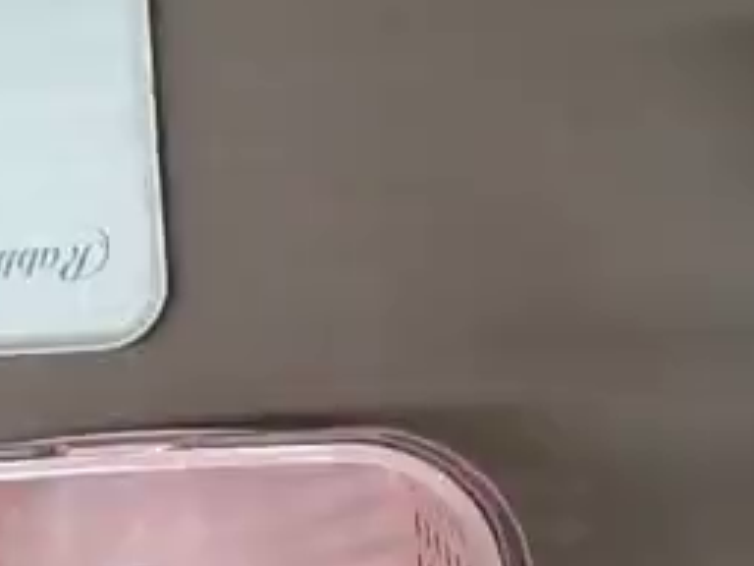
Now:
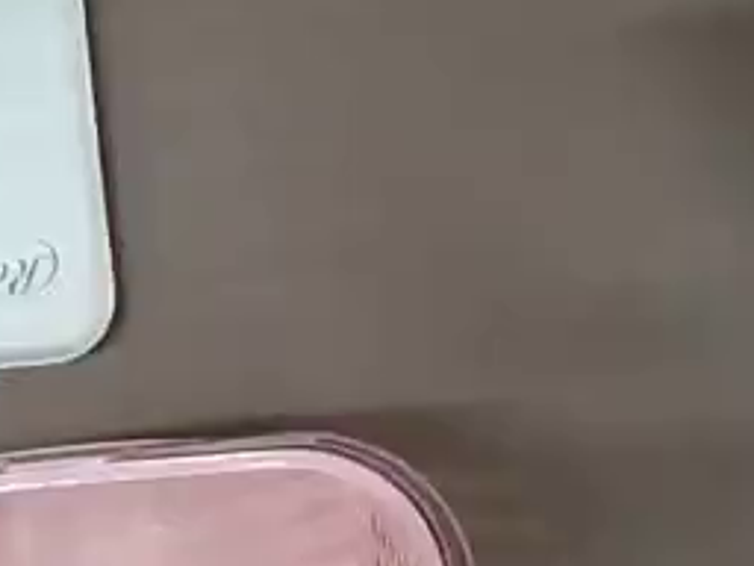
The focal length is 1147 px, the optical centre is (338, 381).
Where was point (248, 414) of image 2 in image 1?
[294, 407]
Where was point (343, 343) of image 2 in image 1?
[391, 340]
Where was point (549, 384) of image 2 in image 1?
[595, 389]
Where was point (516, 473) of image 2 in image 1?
[559, 476]
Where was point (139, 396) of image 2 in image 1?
[186, 385]
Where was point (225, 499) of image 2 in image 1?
[267, 492]
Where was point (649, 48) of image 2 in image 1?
[709, 56]
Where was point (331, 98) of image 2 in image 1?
[389, 95]
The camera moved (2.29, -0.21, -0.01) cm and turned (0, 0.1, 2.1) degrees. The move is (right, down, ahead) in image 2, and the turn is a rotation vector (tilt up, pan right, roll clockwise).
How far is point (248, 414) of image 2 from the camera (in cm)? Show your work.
In image 1: (294, 407)
Lens distortion: small
With the camera's turn undone = (294, 407) rotated by (0, -0.1, -2.1) degrees = (293, 409)
Shift in x = 293 - 248 = 45 px
Pixels from centre = 293 - 338 = -45 px
Depth = (focal length · move right - pixels from centre · move ahead) / shift = (1147 · 2.29 - (-45) · (-0.01)) / 45 = (2626.63 - 0.45) / 45 = 2626.18 / 45 = 58.4 cm
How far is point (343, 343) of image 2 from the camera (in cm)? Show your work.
In image 1: (391, 340)
Lens distortion: small
With the camera's turn undone = (391, 340) rotated by (0, -0.1, -2.1) degrees = (387, 338)
Shift in x = 387 - 343 = 44 px
Pixels from centre = 387 - 338 = 49 px
Depth = (focal length · move right - pixels from centre · move ahead) / shift = (1147 · 2.29 - 49 · (-0.01)) / 44 = (2626.63 - (-0.49)) / 44 = 2627.12 / 44 = 59.7 cm
